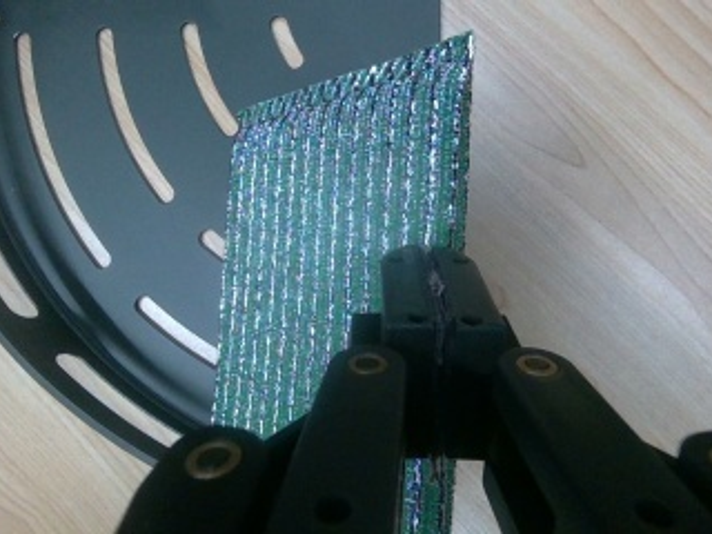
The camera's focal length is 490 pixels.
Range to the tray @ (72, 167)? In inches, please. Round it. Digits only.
9
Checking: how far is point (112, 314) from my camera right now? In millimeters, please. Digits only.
213
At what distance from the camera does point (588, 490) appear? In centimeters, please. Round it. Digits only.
5
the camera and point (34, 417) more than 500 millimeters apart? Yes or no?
no
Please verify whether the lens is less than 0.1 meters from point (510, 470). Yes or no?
yes
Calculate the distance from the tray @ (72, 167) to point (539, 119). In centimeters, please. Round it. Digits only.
20
